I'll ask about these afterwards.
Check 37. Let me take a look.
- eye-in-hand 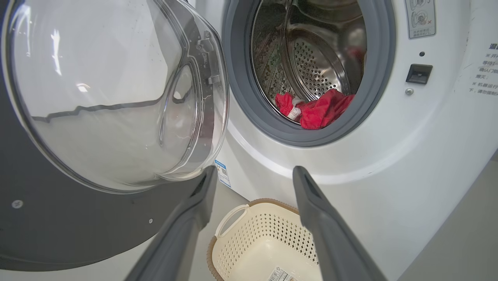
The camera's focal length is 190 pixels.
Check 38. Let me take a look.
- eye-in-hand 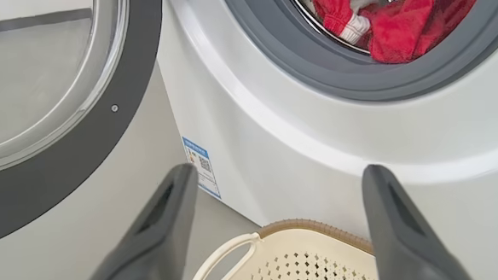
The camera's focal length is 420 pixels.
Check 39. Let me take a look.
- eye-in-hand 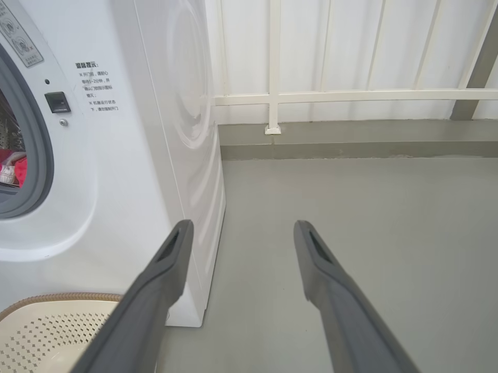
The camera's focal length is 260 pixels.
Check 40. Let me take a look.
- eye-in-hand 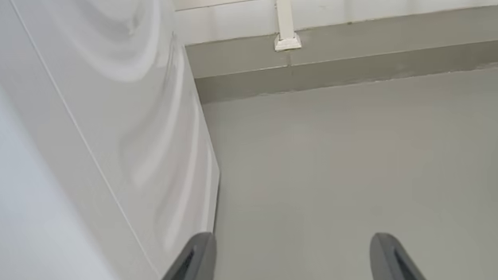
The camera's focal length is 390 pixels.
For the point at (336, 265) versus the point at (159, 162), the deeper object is the point at (336, 265).
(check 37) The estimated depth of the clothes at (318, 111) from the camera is 402 millimetres.
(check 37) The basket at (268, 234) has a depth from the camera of 526 millimetres.
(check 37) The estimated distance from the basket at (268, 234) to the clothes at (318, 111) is 356 millimetres.
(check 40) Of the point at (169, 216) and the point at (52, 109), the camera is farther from the point at (169, 216).
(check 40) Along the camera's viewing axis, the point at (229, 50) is 1071 millimetres out.
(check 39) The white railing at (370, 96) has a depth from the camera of 1014 millimetres.
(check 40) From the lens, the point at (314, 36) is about 1087 millimetres away.
